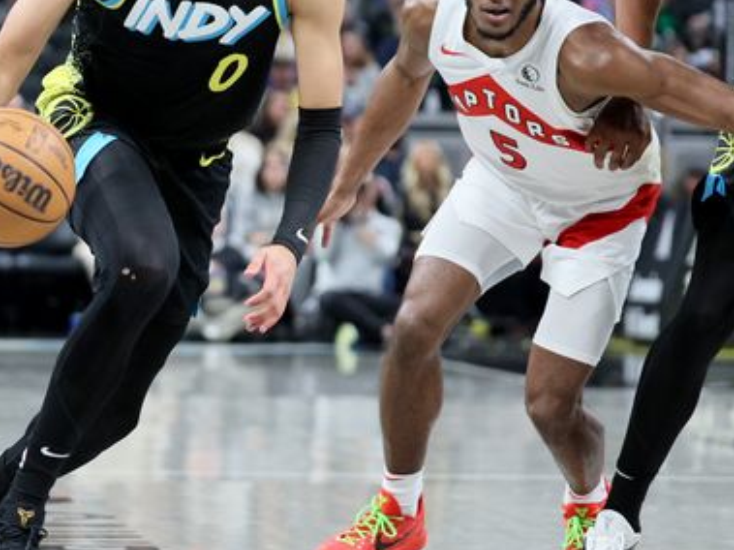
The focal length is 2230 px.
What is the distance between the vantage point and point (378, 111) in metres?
6.10

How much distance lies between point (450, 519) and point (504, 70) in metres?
1.97

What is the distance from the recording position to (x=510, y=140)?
5.90 metres

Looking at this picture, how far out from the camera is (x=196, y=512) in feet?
23.7

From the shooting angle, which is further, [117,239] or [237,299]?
[237,299]

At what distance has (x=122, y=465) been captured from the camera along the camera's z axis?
845 cm

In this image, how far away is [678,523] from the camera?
720 cm

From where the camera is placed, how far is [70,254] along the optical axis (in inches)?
599

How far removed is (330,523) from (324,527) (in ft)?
0.31

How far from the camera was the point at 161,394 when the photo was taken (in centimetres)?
1139

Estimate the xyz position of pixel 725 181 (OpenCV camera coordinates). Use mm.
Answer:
(939, -247, 5879)

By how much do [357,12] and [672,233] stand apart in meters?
4.78

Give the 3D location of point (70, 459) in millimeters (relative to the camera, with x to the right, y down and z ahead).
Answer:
(-710, 443, 5352)

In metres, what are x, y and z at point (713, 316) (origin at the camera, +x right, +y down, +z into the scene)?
(0.88, 0.11, 5.72)

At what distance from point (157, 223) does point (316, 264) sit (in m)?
9.95

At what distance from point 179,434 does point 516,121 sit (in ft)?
13.4

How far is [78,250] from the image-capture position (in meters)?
15.1

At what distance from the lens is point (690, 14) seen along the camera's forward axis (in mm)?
19739

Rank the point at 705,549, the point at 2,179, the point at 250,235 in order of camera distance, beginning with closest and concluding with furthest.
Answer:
the point at 2,179, the point at 705,549, the point at 250,235

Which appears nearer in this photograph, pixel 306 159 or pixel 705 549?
pixel 306 159

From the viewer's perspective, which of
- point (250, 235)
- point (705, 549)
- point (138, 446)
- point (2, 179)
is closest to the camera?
point (2, 179)

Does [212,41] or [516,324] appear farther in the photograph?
[516,324]

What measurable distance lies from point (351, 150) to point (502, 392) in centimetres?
581
